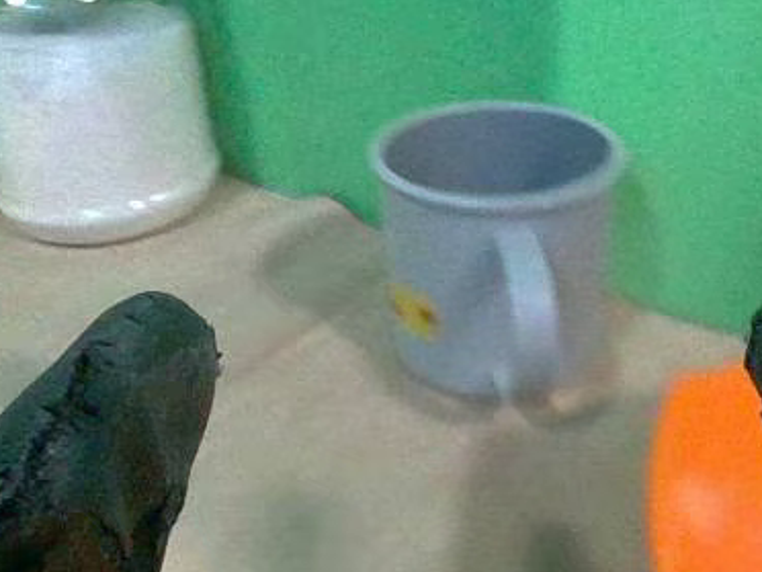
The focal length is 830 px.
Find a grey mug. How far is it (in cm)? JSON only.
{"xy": [502, 247], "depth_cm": 24.5}
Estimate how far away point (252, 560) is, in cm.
23.3
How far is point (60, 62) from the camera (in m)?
0.359
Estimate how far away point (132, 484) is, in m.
0.073
